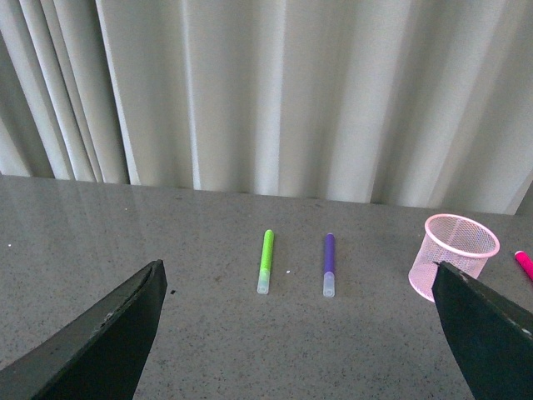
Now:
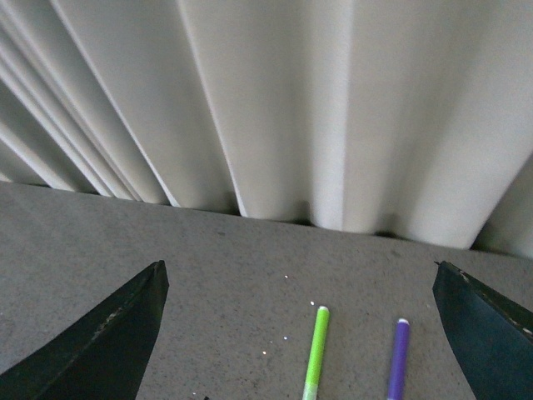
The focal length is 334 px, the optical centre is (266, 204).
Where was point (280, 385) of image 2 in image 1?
[238, 277]
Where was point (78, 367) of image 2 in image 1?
on the gripper
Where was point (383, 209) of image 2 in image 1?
[308, 171]
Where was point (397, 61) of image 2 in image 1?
[311, 39]
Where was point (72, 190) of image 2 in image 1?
[29, 175]
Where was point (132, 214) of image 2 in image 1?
[92, 189]
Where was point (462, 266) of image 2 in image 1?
[366, 210]
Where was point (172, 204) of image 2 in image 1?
[132, 182]
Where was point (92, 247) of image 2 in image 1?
[51, 209]
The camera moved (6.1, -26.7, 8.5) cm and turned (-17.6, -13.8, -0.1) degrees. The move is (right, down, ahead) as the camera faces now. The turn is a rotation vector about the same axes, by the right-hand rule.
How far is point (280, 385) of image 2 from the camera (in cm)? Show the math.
Match in image 1: (238, 277)
Lens distortion: small
Corrected for the turn = (238, 277) rotated by (17.6, 13.8, 0.1) degrees = (319, 173)
Disparity in y = 173 - 385 = -212 px
Pixels from centre = 173 - 204 = -31 px
Depth = (focal length × move down - pixels from centre × move ahead) / disparity = (334 × (-26.7) - (-31) × 8.5) / (-212) = (-8917.8 - (-263.5)) / (-212) = -8654.3 / (-212) = 40.8 cm
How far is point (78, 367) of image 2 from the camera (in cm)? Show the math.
Match in image 1: it moves with the camera, so can't triangulate
Depth by eye ≈ 6.1 cm
